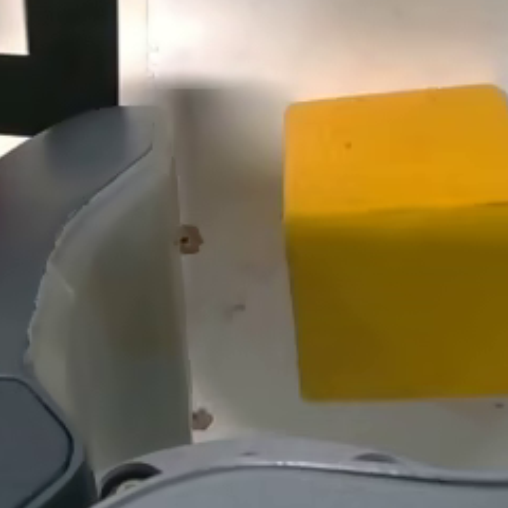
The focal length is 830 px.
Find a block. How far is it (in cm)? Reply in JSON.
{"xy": [418, 200], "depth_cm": 12.3}
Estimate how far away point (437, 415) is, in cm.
19.7
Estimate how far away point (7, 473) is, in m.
0.067
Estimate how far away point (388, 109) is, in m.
0.150
